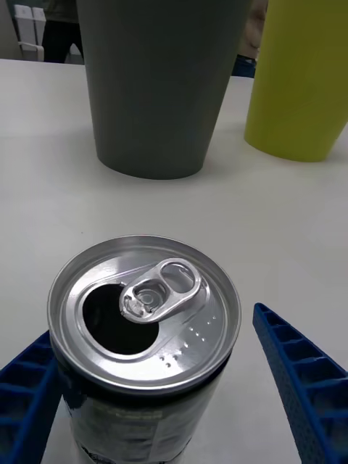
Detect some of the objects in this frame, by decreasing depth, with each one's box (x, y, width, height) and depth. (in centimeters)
yellow-green cup: [244, 0, 104, 162], 43.3 cm
dark gray cup: [78, 0, 172, 179], 28.0 cm
silver soda can: [48, 236, 193, 228], 7.5 cm

